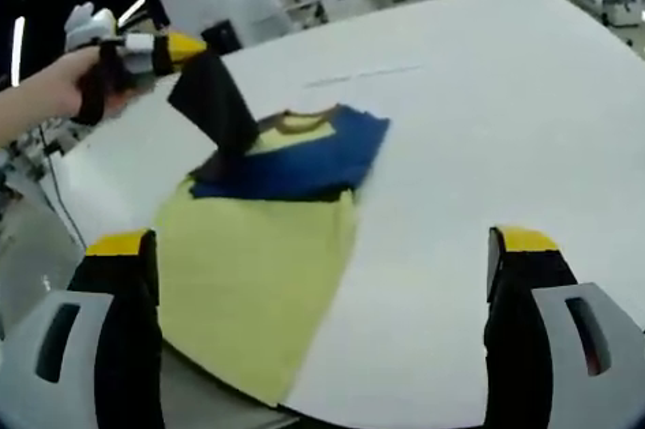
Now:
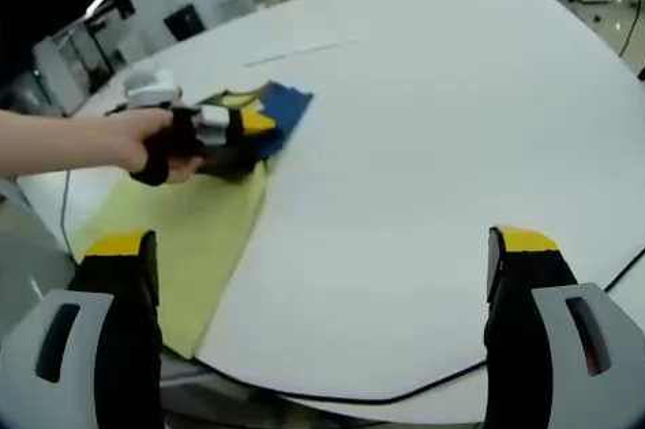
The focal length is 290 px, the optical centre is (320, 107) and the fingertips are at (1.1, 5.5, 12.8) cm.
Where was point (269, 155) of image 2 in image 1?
[355, 185]
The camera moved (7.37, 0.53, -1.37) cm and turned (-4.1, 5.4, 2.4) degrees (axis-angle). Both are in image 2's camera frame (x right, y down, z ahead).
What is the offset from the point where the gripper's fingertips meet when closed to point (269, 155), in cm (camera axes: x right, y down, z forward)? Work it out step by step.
In image 1: (355, 185)
Lens distortion: small
Corrected for the turn = (355, 185) rotated by (4.1, -5.4, -2.4) degrees = (330, 162)
Shift in x = 330 - 269 = 61 px
Pixels from centre = 330 - 320 = 10 px
Depth = (focal length * move right - pixels from centre * move ahead) / shift = (290 * 7.37 - 10 * (-1.37)) / 61 = (2137.3 - (-13.7)) / 61 = 2151 / 61 = 35.3 cm
Right of the camera: about -6.4 cm
Down from the camera: about 6.0 cm
Offset = (right, down, depth) - fingertips = (-6.4, 6.0, 35.3) - (1.1, 5.5, 12.8) = (-7.5, 0.5, 22.5) cm
Would the fingertips close on that exact spot? no
